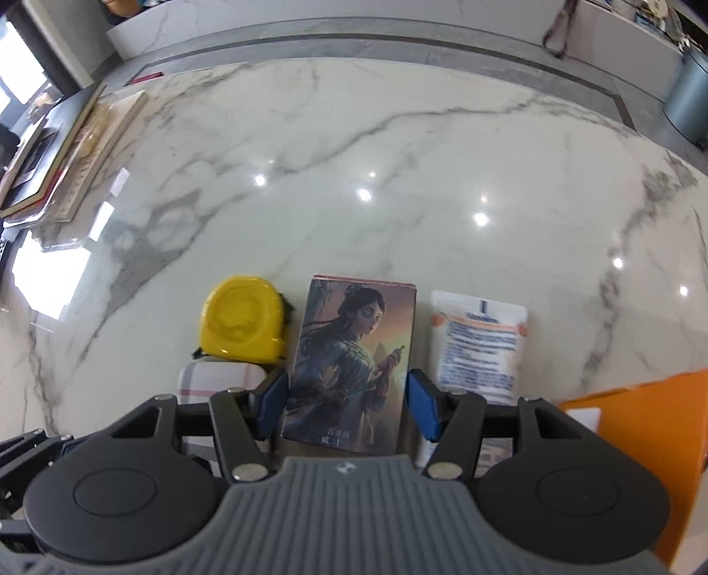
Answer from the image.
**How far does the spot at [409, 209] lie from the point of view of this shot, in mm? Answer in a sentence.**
From where the picture was taken, the spot at [409, 209] is about 214 millimeters away.

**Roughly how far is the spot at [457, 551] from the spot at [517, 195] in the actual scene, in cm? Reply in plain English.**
Straight-line distance, the spot at [457, 551] to the spot at [517, 195]: 22.9 centimeters.

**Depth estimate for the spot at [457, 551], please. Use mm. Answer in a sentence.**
In this image, the depth of the spot at [457, 551] is roughly 37 millimeters.

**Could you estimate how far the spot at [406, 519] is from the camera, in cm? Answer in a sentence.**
The range from the camera to the spot at [406, 519] is 4.5 centimeters.

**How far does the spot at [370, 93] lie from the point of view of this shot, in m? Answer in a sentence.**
The spot at [370, 93] has a depth from the camera of 0.264 meters.

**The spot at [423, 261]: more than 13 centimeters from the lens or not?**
Yes.

